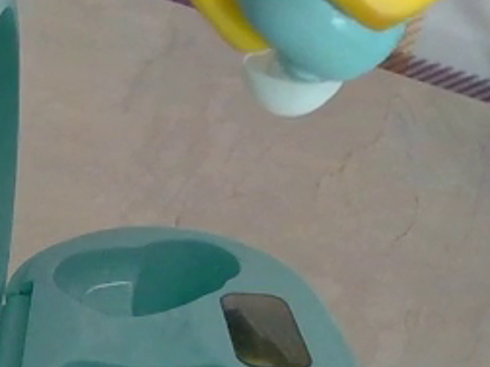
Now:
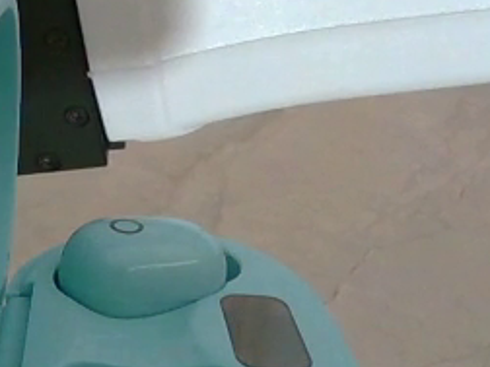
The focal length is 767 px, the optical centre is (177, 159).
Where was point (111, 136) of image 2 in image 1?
moved
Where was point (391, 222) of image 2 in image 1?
hidden
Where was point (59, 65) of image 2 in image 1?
out of view
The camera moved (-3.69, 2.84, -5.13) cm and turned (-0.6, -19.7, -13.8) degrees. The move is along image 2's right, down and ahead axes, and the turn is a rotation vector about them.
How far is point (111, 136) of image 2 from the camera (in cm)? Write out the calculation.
Match in image 1: it moved, so can't triangulate
Estimated depth ~ 20.0 cm
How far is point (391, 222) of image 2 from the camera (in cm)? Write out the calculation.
Match in image 1: hidden, so can't triangulate
Estimated depth ~ 47.1 cm
